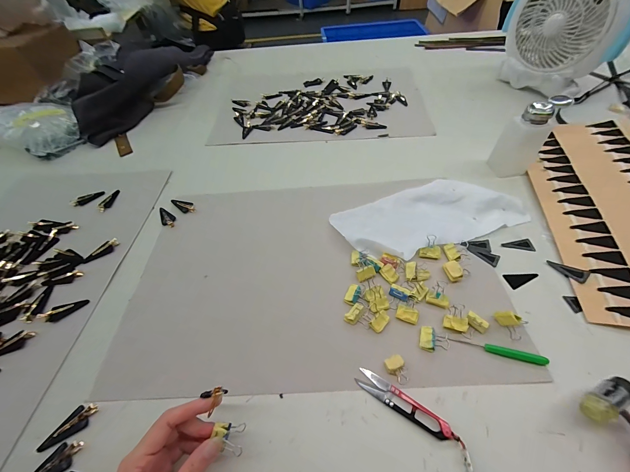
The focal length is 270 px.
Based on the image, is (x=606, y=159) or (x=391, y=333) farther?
(x=606, y=159)

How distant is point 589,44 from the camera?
56.3 centimetres

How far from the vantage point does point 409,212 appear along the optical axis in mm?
483

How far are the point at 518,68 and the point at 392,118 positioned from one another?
0.351 meters

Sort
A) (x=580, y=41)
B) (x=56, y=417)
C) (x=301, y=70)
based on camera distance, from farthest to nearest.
1. (x=301, y=70)
2. (x=580, y=41)
3. (x=56, y=417)

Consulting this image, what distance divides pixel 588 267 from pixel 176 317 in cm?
60.8

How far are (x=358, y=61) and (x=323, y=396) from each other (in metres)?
0.936

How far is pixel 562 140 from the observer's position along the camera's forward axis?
21.56 inches

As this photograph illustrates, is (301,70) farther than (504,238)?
Yes

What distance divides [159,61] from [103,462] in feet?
3.124

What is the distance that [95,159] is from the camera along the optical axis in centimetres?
67.3

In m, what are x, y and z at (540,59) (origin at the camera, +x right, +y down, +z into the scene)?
(0.538, -0.422, 0.648)

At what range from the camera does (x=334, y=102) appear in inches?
28.96

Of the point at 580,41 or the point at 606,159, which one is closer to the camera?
the point at 606,159

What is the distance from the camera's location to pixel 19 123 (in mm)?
621

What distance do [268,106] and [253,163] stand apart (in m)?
0.213

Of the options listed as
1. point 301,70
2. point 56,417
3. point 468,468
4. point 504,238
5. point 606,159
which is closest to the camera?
point 468,468

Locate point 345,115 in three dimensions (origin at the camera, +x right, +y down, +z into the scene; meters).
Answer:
(0.080, -0.312, 0.701)

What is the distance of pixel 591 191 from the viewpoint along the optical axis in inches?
18.23

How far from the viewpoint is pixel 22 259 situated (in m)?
0.479

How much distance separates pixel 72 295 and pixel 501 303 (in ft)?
2.098

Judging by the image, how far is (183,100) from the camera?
0.794 m

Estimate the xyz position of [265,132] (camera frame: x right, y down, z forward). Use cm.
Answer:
(-12.4, -26.1, 68.6)
